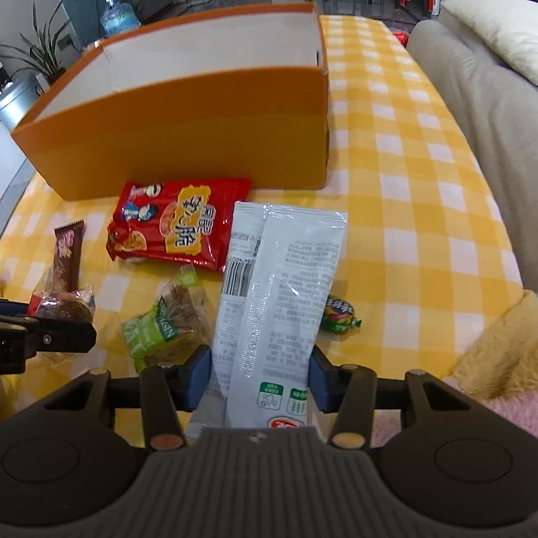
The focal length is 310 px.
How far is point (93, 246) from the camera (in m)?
0.264
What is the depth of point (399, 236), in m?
0.221
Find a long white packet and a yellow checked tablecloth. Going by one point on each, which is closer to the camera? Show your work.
Long white packet: at (279, 298), depth ≈ 13.6 cm
Yellow checked tablecloth: at (420, 232), depth ≈ 22.1 cm
Depths: 13.6 < 22.1
Answer: long white packet
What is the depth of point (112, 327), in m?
0.224
